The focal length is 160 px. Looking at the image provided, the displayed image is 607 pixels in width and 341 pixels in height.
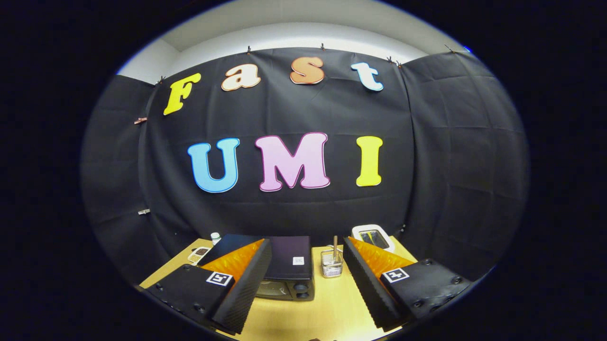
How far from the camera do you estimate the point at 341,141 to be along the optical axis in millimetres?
773

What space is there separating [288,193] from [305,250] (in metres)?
0.419

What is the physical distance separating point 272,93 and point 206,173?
2.021 feet

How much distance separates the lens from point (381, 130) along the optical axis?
0.784 meters

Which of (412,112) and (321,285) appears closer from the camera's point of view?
(321,285)

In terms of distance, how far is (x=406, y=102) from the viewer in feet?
2.507

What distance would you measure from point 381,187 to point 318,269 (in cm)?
61.4

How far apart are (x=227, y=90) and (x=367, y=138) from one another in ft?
2.781

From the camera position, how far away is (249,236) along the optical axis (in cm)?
52.9

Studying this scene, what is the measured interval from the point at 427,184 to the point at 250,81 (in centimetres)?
126.3

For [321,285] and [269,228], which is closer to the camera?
[321,285]

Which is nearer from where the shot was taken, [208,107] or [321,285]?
[321,285]

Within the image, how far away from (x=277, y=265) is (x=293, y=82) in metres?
0.918

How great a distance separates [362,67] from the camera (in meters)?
0.696

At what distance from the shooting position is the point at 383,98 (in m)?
0.752

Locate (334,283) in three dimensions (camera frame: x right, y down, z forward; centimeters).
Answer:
(9.4, 43.7, 41.7)

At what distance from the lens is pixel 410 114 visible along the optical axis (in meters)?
0.778

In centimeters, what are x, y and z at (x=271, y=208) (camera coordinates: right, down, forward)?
(-19.4, 19.5, 79.6)

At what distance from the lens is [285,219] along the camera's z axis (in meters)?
0.812

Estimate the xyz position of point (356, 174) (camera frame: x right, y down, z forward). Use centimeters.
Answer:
(26.4, -1.0, 81.0)

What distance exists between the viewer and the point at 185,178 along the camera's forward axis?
2.350ft
